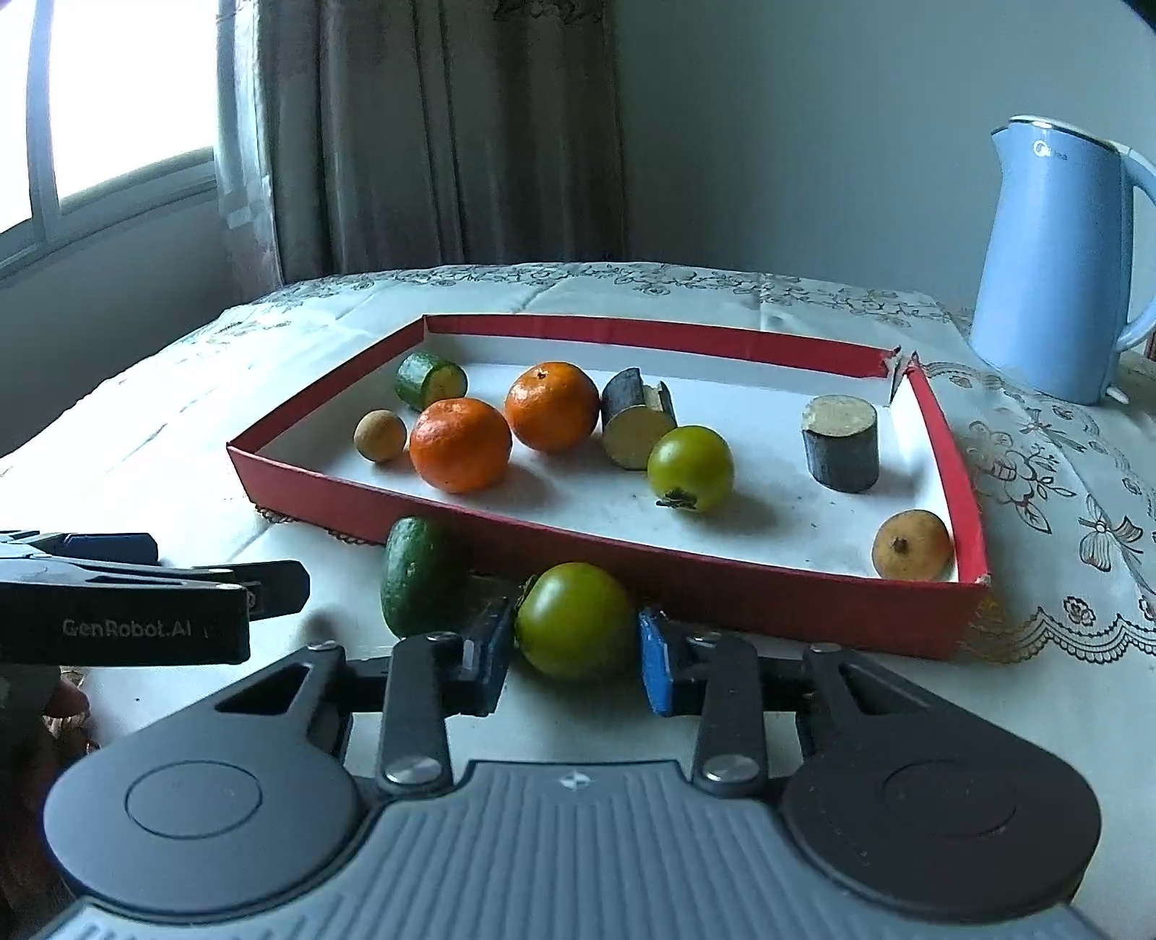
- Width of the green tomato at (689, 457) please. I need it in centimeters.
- Somewhere near 3.4 centimeters.
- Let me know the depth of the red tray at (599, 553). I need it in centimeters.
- The red tray at (599, 553) sits about 15.7 centimeters away.
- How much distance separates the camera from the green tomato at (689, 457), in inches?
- Looks like 7.7 inches.
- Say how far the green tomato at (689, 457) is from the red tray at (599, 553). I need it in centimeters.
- Just about 6.0 centimeters.
